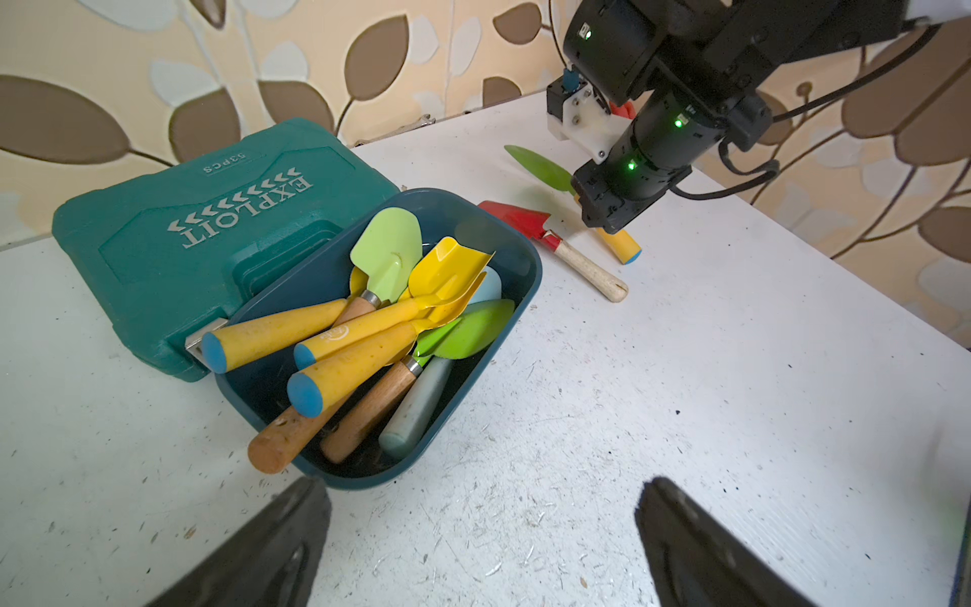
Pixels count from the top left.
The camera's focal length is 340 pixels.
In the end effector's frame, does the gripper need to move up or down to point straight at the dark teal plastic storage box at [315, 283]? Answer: down
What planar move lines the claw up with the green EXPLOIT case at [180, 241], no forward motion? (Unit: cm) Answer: 25 centimeters to the left, then 0 centimeters up
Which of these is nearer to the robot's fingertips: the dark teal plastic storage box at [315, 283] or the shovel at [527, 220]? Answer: the dark teal plastic storage box
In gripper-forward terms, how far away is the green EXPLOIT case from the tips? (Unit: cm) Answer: 21 centimeters
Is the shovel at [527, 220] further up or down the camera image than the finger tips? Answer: up
